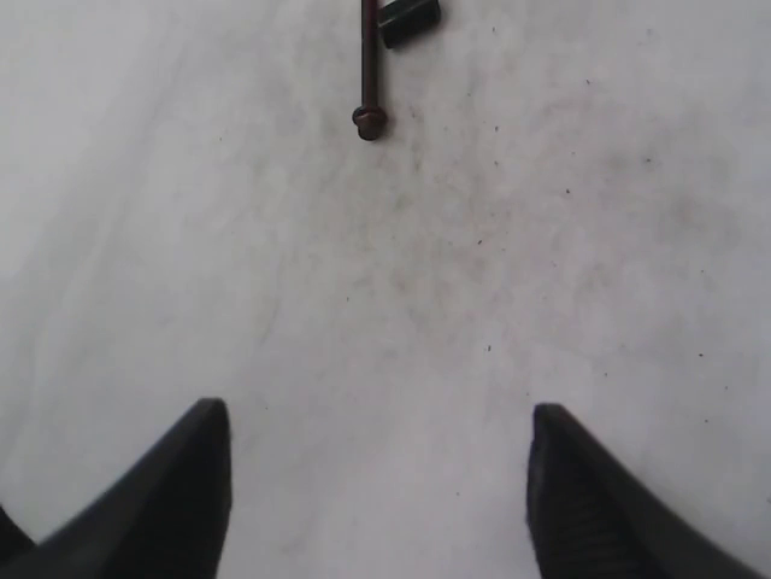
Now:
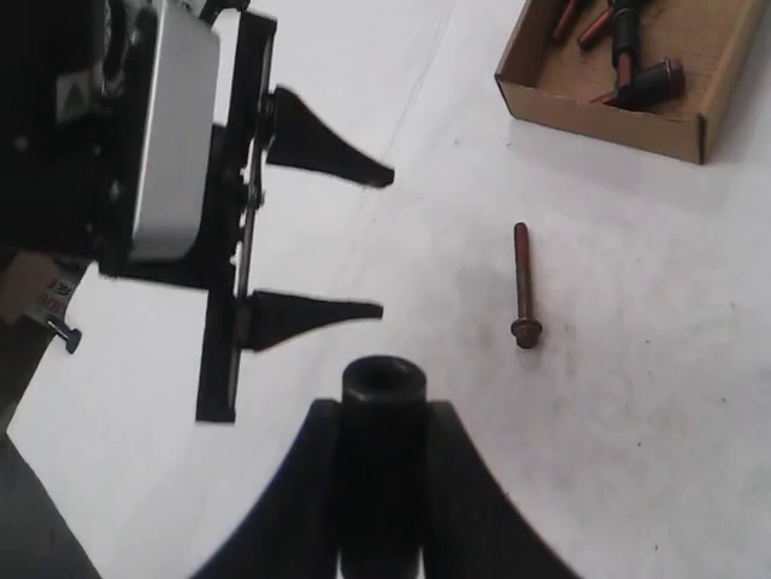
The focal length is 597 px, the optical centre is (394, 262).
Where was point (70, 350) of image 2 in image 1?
out of view
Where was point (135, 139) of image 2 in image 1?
moved
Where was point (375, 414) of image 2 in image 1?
moved
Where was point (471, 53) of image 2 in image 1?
out of view
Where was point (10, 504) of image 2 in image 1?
out of view
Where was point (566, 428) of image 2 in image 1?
[408, 227]
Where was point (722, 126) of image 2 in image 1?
out of view
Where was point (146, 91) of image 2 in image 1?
out of view
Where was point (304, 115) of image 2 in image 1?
out of view
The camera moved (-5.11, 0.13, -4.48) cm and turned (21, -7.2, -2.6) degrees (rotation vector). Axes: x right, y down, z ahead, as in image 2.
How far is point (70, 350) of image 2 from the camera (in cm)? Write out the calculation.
Match in image 1: out of view, so can't triangulate
Depth ≈ 61.3 cm
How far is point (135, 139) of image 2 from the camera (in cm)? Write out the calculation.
Match in image 1: it moved, so can't triangulate
Depth ≈ 17.9 cm
